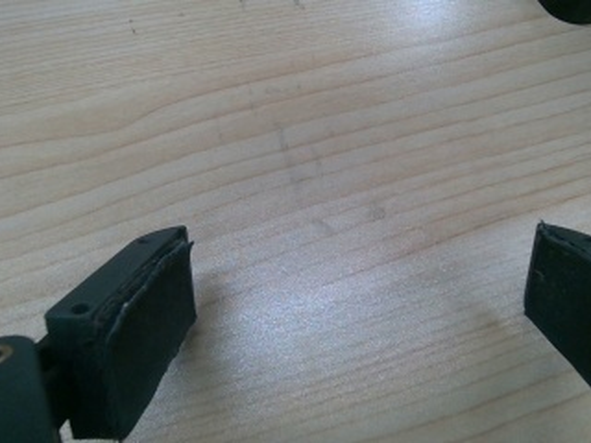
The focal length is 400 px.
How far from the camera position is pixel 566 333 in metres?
0.070

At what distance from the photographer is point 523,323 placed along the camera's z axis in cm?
10.5

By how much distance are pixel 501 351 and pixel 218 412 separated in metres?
0.074

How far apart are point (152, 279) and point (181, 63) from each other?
101mm

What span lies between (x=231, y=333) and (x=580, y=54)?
161mm

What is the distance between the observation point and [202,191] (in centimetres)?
12.6

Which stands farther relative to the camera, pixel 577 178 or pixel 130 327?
pixel 577 178

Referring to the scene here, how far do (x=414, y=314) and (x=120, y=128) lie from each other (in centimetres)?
11.1

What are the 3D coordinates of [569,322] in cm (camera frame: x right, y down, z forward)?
(4.9, 1.8, 6.8)

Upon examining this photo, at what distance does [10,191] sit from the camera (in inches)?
5.03

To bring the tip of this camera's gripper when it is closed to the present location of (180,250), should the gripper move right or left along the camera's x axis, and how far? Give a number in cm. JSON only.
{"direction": "left", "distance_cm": 4.0}

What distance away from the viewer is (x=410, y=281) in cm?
11.1

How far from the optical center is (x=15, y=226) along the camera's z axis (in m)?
0.123

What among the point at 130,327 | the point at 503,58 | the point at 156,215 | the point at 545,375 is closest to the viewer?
the point at 130,327

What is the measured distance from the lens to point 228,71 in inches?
5.75

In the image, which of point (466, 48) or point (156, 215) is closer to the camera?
point (156, 215)

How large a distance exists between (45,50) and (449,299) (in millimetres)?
165

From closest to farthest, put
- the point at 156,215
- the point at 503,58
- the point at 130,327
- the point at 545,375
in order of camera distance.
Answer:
1. the point at 130,327
2. the point at 545,375
3. the point at 156,215
4. the point at 503,58

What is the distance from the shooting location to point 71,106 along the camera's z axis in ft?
0.463

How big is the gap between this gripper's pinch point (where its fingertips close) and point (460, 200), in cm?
3.9

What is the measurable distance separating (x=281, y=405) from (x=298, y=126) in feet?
0.280

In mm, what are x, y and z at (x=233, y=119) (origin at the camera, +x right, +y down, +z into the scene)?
(-21, -35, 137)

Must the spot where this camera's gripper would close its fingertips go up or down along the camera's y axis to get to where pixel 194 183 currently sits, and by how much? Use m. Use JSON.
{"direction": "up", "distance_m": 0.019}

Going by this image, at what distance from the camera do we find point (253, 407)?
0.100m

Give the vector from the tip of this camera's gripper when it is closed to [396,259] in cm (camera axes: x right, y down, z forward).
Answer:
(1.3, 0.3, 0.2)

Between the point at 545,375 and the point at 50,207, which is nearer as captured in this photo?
the point at 545,375

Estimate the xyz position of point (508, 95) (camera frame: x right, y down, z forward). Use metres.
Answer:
(0.076, -0.045, 0.138)
